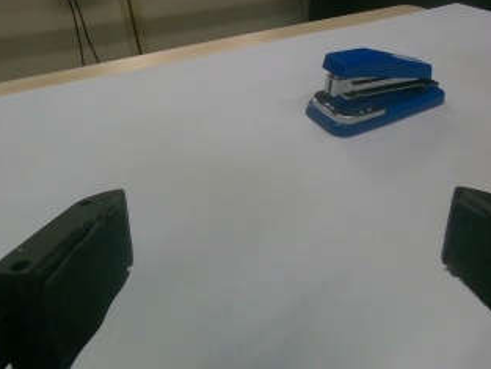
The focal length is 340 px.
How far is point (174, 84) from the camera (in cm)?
36.3
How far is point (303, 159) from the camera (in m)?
0.265
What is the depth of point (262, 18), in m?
1.676
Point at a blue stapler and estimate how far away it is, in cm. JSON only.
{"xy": [380, 88], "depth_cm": 29.7}
